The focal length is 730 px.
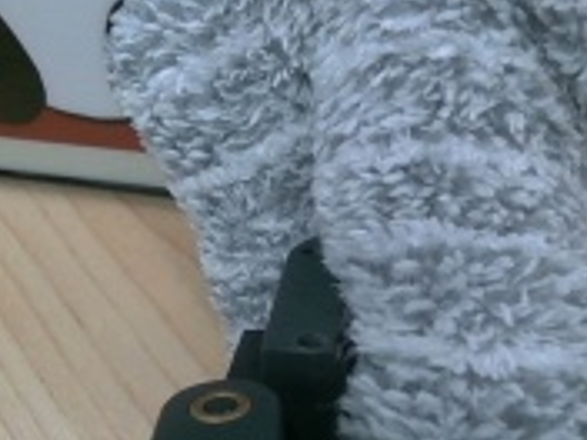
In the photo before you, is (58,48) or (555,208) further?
(58,48)

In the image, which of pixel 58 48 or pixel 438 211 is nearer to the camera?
pixel 438 211

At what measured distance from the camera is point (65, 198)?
0.185 meters

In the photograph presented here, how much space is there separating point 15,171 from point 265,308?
10.1 cm

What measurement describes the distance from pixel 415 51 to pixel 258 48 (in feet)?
0.075

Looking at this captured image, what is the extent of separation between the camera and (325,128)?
0.086m

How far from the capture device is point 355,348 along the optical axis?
7.8cm

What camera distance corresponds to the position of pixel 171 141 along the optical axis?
102mm

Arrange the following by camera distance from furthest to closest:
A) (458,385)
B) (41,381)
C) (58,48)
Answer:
1. (41,381)
2. (58,48)
3. (458,385)

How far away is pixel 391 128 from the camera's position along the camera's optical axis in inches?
3.17

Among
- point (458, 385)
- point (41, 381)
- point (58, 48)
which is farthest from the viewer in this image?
point (41, 381)

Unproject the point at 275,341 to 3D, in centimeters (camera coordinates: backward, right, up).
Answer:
(-7.9, -0.2, -1.3)

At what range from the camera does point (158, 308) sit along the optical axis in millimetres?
165

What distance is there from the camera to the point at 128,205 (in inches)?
7.02

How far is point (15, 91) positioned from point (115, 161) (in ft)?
0.079

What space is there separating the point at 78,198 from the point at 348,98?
0.380 ft

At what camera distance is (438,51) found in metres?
0.080

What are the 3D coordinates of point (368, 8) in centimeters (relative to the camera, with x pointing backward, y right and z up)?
(-8.3, 0.9, 2.4)

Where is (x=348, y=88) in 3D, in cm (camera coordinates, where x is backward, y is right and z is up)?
(-8.4, 0.7, 1.5)

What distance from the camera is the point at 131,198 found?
17.9 centimetres

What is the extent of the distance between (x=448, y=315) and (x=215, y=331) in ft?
0.297

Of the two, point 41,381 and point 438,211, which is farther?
point 41,381

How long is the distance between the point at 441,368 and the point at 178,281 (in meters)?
0.101
